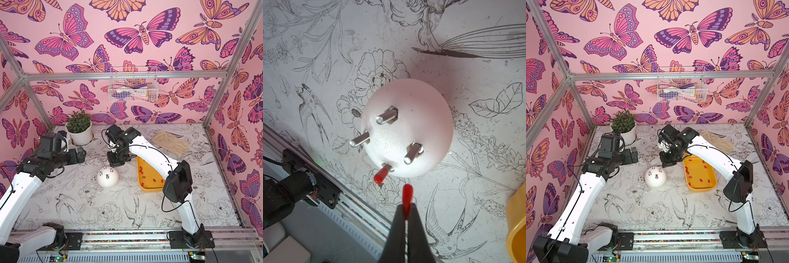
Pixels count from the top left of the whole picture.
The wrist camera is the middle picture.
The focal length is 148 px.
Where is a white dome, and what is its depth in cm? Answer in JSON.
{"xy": [407, 127], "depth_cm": 14.0}
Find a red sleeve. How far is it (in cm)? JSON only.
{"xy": [381, 175], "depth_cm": 14.5}
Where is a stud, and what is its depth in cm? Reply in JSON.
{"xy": [387, 115], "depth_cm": 13.5}
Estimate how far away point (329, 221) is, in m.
0.43
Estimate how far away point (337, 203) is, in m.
0.40
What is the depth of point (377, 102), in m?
0.15
